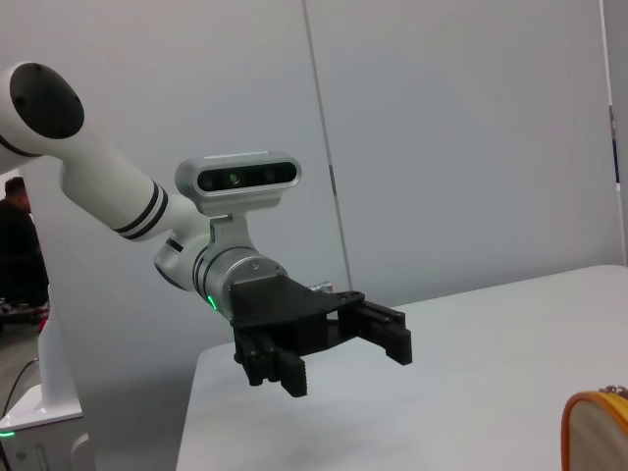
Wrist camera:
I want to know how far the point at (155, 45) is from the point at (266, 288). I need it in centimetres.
Straight line: 49.7 centimetres.
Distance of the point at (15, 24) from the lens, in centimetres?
Its depth is about 80.8 centimetres.
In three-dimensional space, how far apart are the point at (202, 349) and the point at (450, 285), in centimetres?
I'd say 40.5 centimetres.
